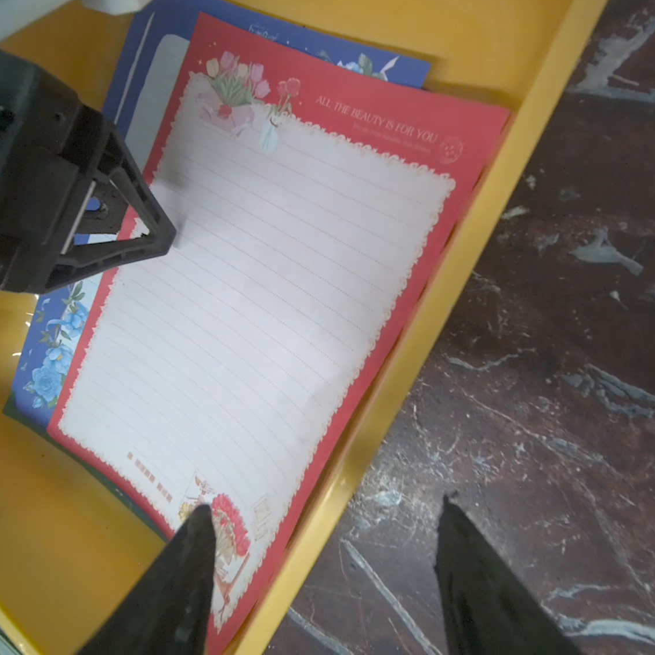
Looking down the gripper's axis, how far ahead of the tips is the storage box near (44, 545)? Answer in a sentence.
Counting only the direction the gripper points, the storage box near (44, 545) is ahead of the jaw tips by 6.5 centimeters.
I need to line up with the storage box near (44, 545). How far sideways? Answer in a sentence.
Measured sideways from the fingers, the position of the storage box near (44, 545) is 14.6 centimeters to the left.
